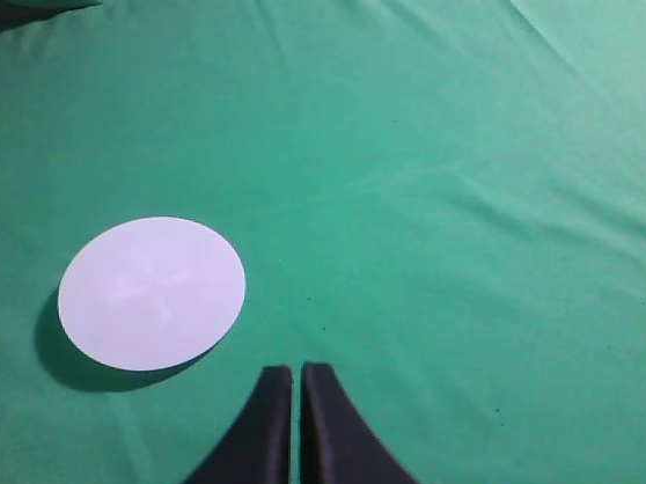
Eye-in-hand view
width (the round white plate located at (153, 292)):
11.9 centimeters
